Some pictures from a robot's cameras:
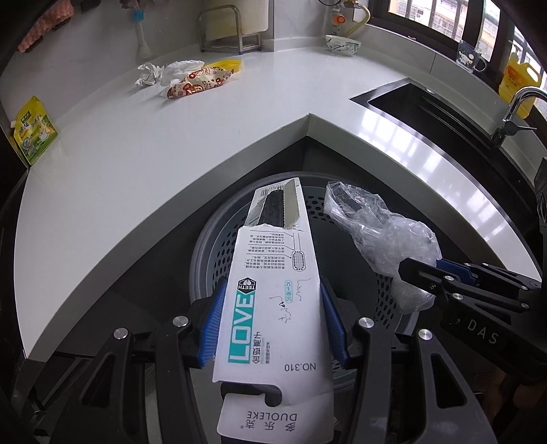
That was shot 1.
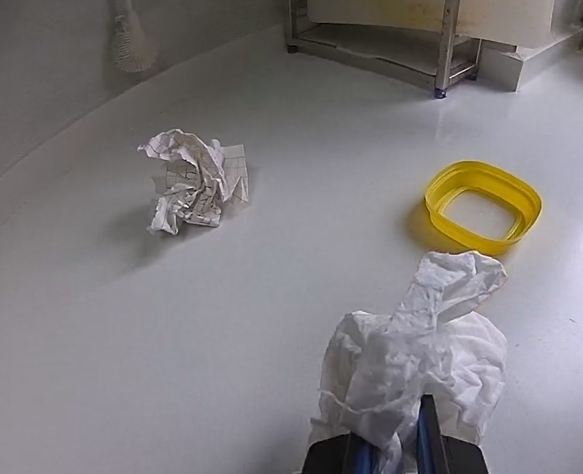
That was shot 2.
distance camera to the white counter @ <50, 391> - 209 mm
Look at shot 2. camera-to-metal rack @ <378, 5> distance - 381 mm
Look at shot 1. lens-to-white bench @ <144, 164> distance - 190 mm
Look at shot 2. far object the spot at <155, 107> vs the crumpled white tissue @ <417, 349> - The spot at <155, 107>
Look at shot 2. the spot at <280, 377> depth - 199 mm
